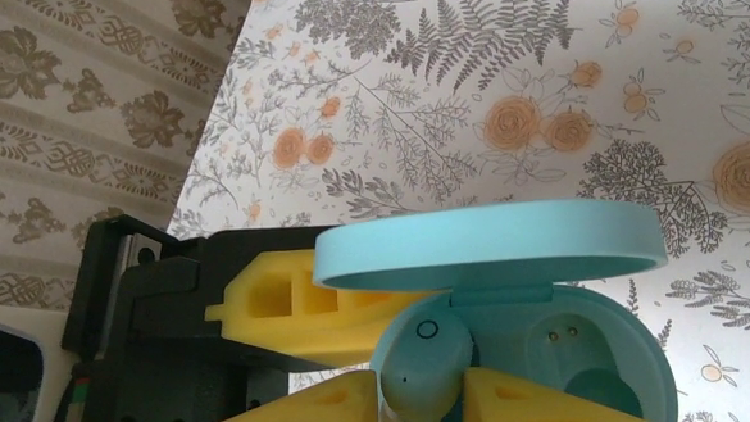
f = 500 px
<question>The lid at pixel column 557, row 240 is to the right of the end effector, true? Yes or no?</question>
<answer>Yes.</answer>
